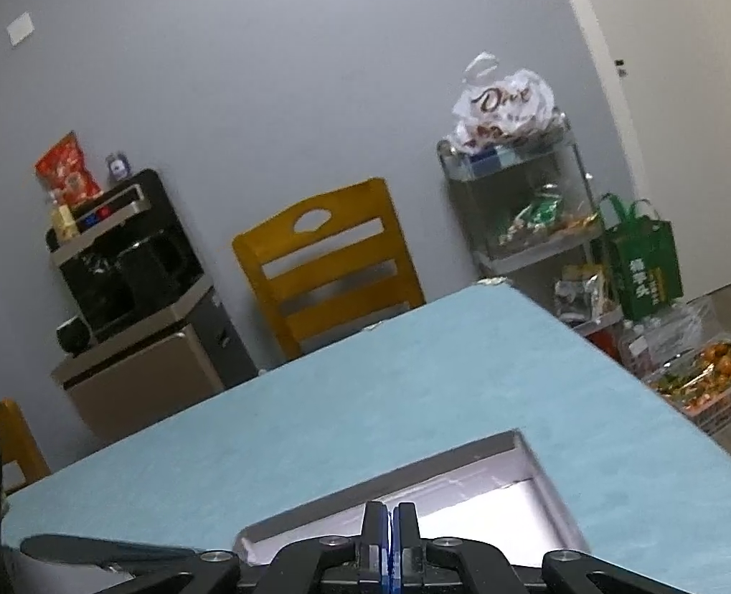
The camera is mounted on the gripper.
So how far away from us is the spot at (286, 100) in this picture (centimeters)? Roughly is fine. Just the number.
144
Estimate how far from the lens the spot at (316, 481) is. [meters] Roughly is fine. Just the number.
0.40
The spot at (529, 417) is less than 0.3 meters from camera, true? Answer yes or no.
no
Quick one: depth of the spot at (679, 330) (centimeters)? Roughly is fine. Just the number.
142
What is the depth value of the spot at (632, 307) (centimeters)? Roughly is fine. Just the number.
147
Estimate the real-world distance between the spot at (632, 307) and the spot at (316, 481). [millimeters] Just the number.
1369
